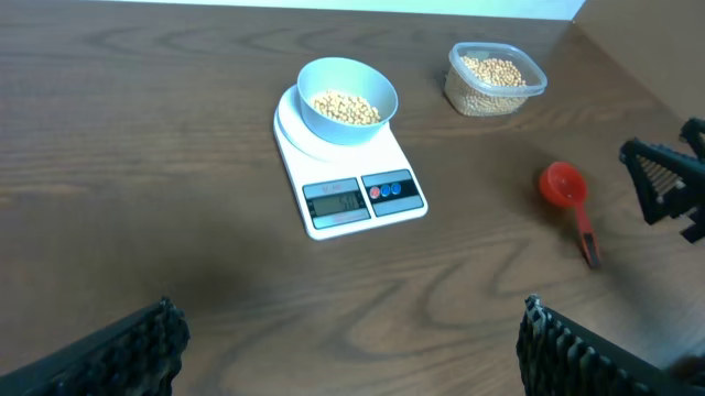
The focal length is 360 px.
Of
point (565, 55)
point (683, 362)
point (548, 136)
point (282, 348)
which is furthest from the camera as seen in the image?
point (565, 55)

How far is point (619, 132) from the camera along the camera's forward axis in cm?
68.2

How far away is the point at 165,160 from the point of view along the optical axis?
39.5 cm

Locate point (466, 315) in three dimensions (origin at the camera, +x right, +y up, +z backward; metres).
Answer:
(0.119, -0.125, -0.381)

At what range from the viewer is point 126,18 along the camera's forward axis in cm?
51.4

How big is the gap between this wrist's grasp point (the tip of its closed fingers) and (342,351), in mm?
256

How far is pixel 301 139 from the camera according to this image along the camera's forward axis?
41.5 centimetres

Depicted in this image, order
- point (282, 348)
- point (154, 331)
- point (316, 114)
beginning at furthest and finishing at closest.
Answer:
point (316, 114) → point (282, 348) → point (154, 331)

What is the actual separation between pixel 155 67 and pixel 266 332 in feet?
1.25

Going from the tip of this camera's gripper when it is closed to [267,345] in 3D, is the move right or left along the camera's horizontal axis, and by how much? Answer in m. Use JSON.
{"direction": "left", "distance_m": 0.077}

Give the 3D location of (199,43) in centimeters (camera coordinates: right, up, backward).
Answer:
(-22.8, 22.8, -52.2)

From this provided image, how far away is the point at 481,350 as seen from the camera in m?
0.36

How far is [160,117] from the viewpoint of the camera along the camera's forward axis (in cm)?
42.7

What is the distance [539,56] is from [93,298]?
88.5 cm

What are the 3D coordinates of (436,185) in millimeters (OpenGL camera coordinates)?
(108, 18, -478)

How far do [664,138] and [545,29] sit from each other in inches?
14.77

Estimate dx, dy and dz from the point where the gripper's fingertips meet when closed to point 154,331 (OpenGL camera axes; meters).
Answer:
(-0.047, 0.002, 0.010)

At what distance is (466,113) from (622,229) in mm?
288

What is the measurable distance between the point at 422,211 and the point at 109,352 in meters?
0.38

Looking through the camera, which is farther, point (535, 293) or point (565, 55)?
point (565, 55)

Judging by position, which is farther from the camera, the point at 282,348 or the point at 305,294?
the point at 305,294

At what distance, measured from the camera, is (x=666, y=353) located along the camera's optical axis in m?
0.42

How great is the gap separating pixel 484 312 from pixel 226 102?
1.331ft

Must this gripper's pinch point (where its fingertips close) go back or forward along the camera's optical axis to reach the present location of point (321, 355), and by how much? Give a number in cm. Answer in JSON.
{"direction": "forward", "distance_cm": 22.6}

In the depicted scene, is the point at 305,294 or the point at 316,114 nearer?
the point at 305,294

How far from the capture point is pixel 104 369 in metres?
0.07

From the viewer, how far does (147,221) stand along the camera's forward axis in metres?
0.35
